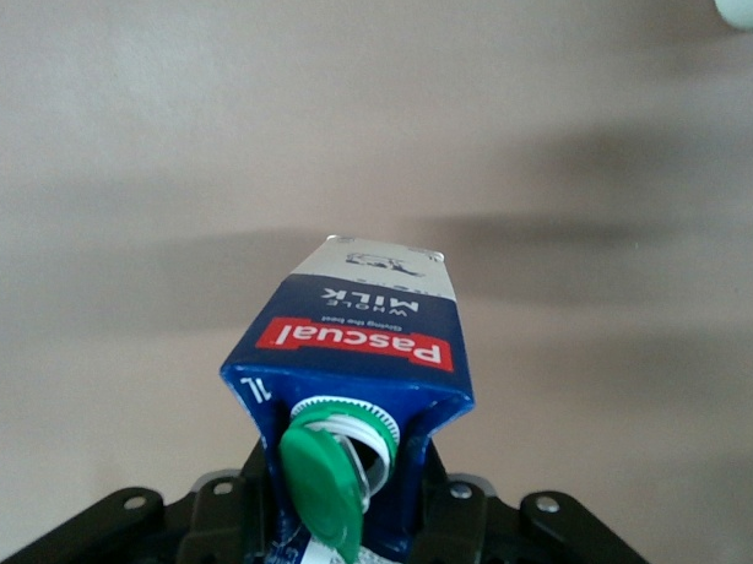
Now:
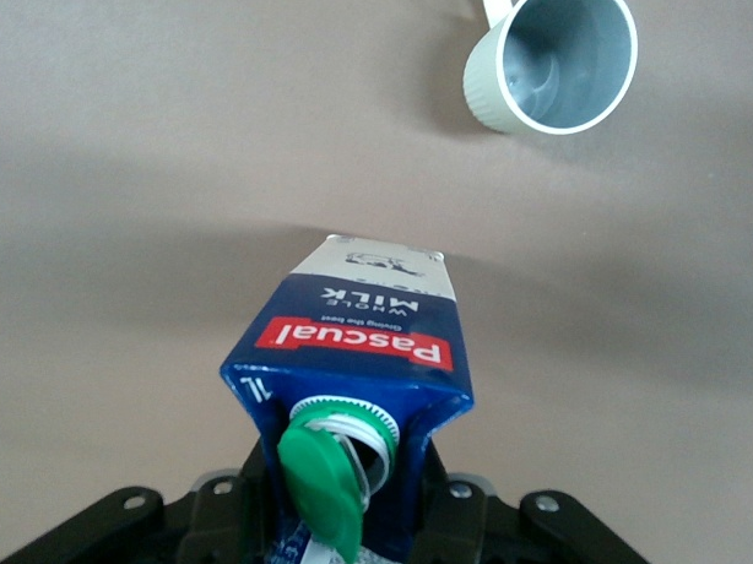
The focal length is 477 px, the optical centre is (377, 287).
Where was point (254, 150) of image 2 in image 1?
[516, 122]
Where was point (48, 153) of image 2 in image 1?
[344, 176]
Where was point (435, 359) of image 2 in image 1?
moved
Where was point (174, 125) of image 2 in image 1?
[444, 121]
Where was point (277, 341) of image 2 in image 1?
moved
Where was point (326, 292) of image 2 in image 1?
moved
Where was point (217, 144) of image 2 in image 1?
[483, 126]
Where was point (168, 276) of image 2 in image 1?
[456, 252]
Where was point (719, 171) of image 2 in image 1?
out of view
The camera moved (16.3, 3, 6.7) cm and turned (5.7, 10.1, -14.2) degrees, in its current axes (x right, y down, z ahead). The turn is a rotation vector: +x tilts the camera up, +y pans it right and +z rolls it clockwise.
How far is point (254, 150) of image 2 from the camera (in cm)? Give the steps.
Same point in image 1: (516, 122)
Lens distortion: small
Corrected for the turn = (516, 122) rotated by (-5.7, -10.1, 14.2) degrees = (455, 205)
Parallax in x = 455 − 254 = 201 px
Pixels from centre = 455 − 377 = 78 px
Depth = (focal length × move right − pixels from centre × move ahead) / parallax = (477 × 16.3 − 78 × 6.7) / 201 = (7775.1 − 522.6) / 201 = 7252.5 / 201 = 36.1 cm
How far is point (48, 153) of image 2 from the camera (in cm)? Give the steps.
Same point in image 1: (344, 176)
Lens distortion: small
Corrected for the turn = (344, 176) rotated by (-5.7, -10.1, 14.2) degrees = (283, 208)
Parallax in x = 283 − 48 = 235 px
Pixels from centre = 283 − 377 = -94 px
Depth = (focal length × move right − pixels from centre × move ahead) / parallax = (477 × 16.3 − (-94) × 6.7) / 235 = (7775.1 − (-629.8)) / 235 = 8404.9 / 235 = 35.8 cm
